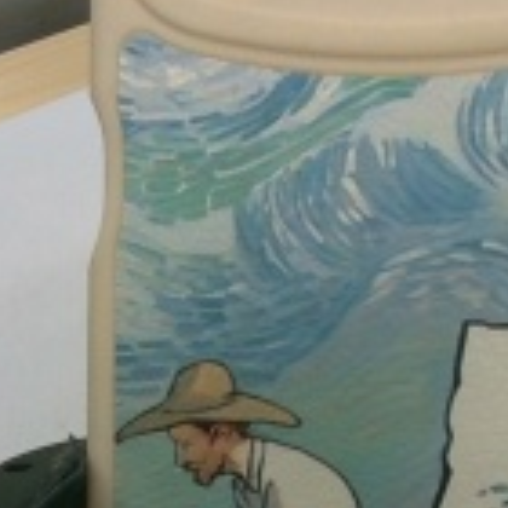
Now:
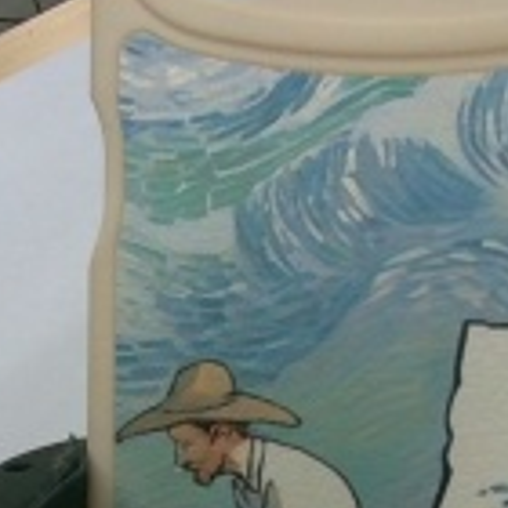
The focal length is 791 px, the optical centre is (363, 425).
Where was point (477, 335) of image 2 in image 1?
moved
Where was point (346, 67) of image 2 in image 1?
moved
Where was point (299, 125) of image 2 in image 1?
moved
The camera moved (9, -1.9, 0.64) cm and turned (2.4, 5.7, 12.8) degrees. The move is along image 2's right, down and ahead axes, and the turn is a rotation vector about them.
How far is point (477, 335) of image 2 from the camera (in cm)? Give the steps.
In image 1: it moved, so can't triangulate
Depth ≈ 8.2 cm
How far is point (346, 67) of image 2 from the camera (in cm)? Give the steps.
In image 1: it moved, so can't triangulate
Depth ≈ 8.4 cm
